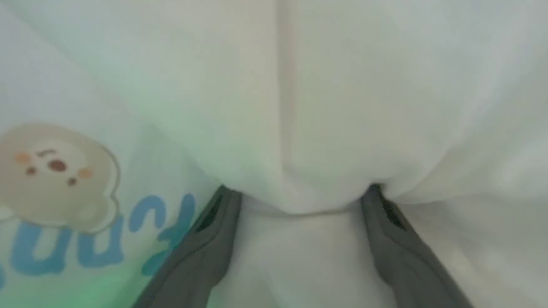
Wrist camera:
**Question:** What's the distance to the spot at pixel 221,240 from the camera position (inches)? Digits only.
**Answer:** 3.4

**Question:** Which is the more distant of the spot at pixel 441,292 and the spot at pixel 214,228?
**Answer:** spot at pixel 214,228

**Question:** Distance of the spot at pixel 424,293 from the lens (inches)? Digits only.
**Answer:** 2.6

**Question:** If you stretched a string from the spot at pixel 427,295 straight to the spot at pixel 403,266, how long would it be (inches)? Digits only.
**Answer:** 0.4

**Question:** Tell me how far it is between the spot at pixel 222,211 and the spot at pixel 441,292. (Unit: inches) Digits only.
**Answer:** 2.4

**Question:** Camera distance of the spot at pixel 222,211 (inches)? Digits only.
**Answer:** 3.6

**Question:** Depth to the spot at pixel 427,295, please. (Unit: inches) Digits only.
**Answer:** 2.6

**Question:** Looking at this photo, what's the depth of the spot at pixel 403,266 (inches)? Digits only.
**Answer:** 2.9

